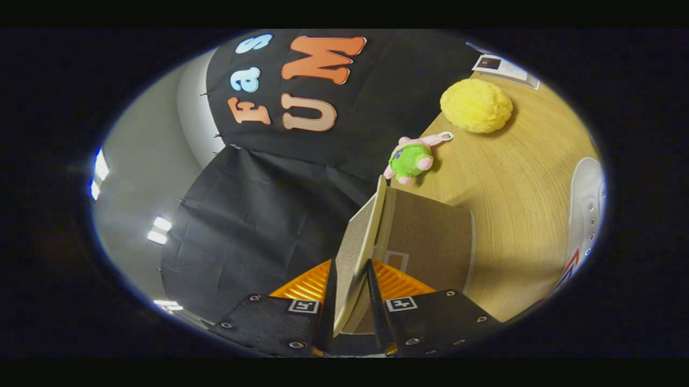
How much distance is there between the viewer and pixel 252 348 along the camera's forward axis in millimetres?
47

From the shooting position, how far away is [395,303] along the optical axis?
0.074 meters

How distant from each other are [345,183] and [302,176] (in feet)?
0.736

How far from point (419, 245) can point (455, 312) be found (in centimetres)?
10.6

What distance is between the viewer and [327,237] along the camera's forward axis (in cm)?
82.6

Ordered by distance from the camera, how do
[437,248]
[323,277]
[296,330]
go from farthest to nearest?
[437,248]
[323,277]
[296,330]

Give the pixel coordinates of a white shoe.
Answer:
(586, 215)

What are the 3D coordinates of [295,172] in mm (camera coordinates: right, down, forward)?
(-174, -240, 847)

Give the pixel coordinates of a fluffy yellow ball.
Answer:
(476,106)

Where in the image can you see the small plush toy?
(412, 158)

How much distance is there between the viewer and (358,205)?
34.80 inches

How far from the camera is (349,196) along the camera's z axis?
879 millimetres

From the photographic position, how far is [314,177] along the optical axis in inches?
33.78

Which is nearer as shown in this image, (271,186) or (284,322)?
(284,322)

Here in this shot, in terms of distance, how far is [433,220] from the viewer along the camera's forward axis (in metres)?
0.164

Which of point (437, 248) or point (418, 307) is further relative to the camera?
point (437, 248)

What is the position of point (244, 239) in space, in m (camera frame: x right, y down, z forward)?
(-0.401, 0.096, 0.730)

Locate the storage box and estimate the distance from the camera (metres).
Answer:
(430,242), 0.158 metres

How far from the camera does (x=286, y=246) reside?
77.4 cm

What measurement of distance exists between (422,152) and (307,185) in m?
0.629

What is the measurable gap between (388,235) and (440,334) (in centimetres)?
11.4
